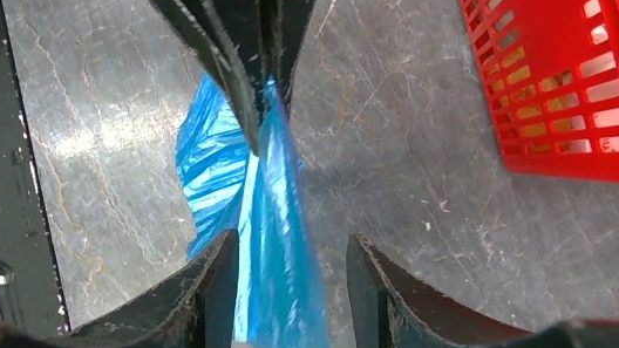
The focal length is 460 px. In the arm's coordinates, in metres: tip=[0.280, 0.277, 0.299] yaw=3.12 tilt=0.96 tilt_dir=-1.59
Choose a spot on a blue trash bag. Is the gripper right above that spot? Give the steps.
Blue trash bag: at (288, 297)
Going straight down, the gripper lands at: (291, 239)
Error right in the image ≈ -0.002 m
Error up in the image ≈ -0.020 m
Image right, in the arm's axes = (cos(yaw), sin(yaw)) = (cos(3.12), sin(3.12)) = (-1.000, 0.022)
Image up, in the arm's axes = (-sin(yaw), cos(yaw)) = (-0.022, -1.000)
Move = error right · image right + error up · image up = -0.002 · (-1.000, 0.022) + (-0.020) · (-0.022, -1.000) = (0.002, 0.020) m
Goal = tip + move = (0.280, 0.277) + (0.002, 0.020) = (0.282, 0.297) m
Distance to move = √(0.002² + 0.020²) = 0.02010 m
Lined up (within 0.02 m)? 0.02010 ≥ 0.02, so no
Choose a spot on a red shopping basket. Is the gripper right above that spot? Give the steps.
Red shopping basket: at (570, 29)
Going straight down, the gripper lands at: (291, 239)
Error right in the image ≈ 0.167 m
Error up in the image ≈ 0.120 m
Image right, in the arm's axes = (cos(yaw), sin(yaw)) = (cos(3.12), sin(3.12)) = (-1.000, 0.022)
Image up, in the arm's axes = (-sin(yaw), cos(yaw)) = (-0.022, -1.000)
Move = error right · image right + error up · image up = 0.167 · (-1.000, 0.022) + 0.120 · (-0.022, -1.000) = (-0.170, -0.116) m
Goal = tip + move = (0.280, 0.277) + (-0.170, -0.116) = (0.110, 0.161) m
Distance to move = √((-0.170)² + (-0.116)²) = 0.206 m
Lined up (within 0.02 m)? 0.206 ≥ 0.02, so no
